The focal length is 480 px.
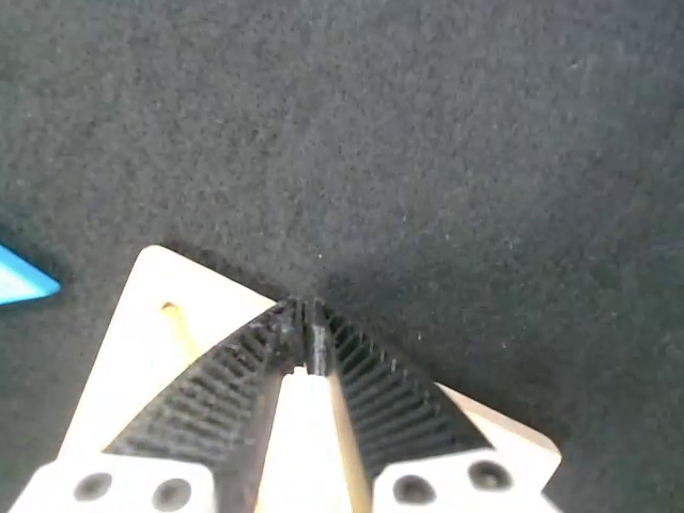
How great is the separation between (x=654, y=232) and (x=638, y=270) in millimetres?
10

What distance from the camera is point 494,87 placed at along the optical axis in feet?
0.388

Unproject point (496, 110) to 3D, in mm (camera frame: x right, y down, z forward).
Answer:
(39, -34, 119)

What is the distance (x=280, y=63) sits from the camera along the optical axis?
120mm

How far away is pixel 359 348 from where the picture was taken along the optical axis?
109 millimetres

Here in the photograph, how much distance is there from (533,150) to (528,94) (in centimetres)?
1.3

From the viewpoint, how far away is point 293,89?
121 millimetres

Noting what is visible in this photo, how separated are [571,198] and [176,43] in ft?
0.345

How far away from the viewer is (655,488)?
0.455 ft

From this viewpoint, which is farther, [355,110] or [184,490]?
[355,110]

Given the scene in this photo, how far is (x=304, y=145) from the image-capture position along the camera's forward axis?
12.4cm

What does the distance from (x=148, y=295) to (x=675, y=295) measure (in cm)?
14.0

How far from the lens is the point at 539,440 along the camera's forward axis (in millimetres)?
124

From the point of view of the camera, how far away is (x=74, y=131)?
12.6 centimetres

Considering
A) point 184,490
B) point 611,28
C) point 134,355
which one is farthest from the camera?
point 134,355

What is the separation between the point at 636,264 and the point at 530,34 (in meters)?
0.064

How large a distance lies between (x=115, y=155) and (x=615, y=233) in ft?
0.425

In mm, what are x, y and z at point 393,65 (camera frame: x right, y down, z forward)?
(14, -45, 119)

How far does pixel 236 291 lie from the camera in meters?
0.131

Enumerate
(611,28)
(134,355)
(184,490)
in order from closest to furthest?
1. (184,490)
2. (611,28)
3. (134,355)

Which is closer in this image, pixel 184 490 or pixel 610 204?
pixel 184 490

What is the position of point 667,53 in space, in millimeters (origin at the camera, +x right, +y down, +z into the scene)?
(79, -47, 115)
